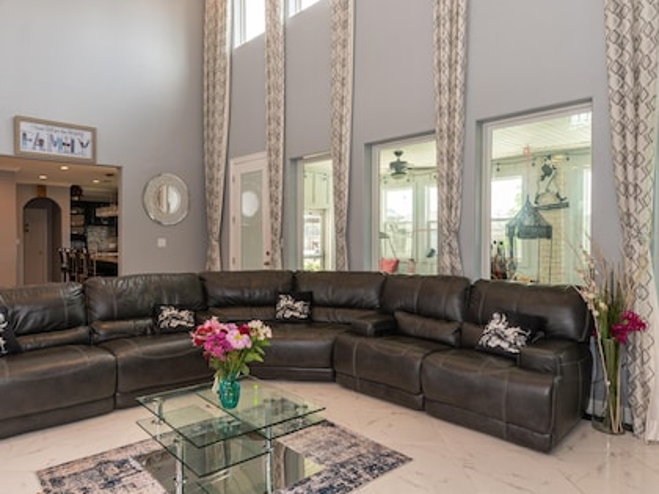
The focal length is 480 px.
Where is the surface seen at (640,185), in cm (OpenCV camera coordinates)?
(205, -40, 346)

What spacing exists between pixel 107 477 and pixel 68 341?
4.82ft

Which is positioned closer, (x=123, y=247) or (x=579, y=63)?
(x=579, y=63)

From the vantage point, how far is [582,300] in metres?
3.56

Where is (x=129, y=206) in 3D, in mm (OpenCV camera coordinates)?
(-2726, -550, 6207)

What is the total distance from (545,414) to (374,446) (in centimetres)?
103

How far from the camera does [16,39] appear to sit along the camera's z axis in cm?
517

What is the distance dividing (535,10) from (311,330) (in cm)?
320

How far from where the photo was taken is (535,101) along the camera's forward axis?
4.07 metres

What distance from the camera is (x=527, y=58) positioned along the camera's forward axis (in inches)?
162

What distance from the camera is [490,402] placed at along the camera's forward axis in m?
3.15

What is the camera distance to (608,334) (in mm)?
3435

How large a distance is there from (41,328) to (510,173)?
4.17m

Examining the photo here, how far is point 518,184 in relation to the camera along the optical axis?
4383mm

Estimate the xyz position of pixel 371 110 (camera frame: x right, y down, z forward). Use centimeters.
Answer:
(41, -144, 520)

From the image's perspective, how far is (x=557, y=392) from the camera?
118 inches

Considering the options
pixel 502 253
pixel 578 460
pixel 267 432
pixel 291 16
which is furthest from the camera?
pixel 291 16

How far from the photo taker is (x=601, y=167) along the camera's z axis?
3751 millimetres

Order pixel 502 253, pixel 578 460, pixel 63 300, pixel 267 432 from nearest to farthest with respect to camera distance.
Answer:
pixel 267 432 → pixel 578 460 → pixel 63 300 → pixel 502 253

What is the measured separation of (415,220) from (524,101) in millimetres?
1506

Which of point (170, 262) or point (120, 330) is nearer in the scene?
point (120, 330)

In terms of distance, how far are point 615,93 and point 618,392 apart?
2041 mm

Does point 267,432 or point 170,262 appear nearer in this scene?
point 267,432
